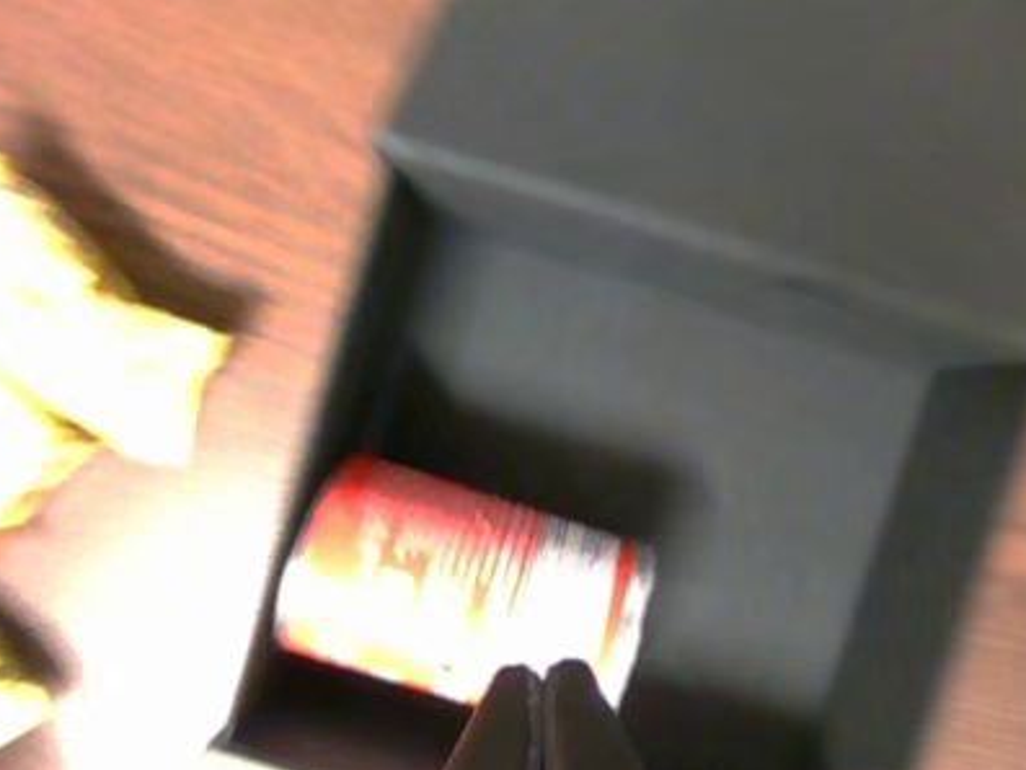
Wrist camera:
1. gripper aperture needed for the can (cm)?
6.4
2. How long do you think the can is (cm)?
10.6
